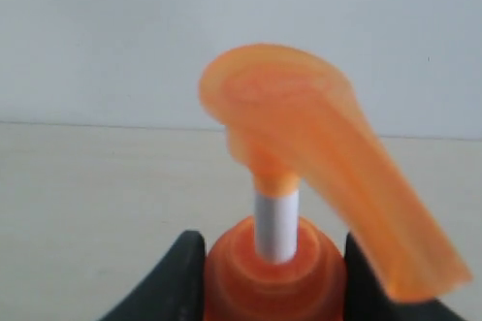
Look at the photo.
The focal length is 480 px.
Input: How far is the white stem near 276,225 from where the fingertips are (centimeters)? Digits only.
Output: 2.5
